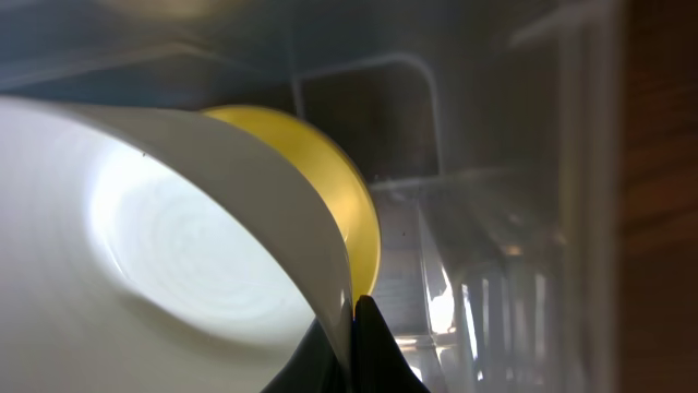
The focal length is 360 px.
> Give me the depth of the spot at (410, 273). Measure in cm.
Maybe 22.1 cm.
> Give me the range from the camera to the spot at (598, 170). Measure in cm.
It's roughly 19.1 cm from the lens.
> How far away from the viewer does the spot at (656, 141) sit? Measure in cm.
The spot at (656, 141) sits about 18.4 cm away.
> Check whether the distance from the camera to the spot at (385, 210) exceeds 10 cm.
Yes.
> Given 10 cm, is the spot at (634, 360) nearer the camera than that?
No.
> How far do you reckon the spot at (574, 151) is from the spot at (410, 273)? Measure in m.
The distance is about 0.115 m.
